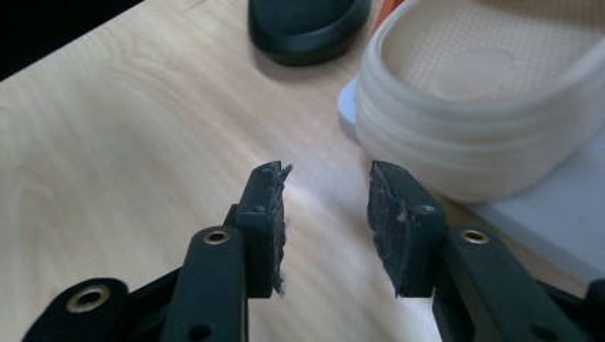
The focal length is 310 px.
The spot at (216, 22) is 0.000 m above the tabletop.
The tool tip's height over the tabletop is 0.041 m.
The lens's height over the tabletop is 0.138 m.
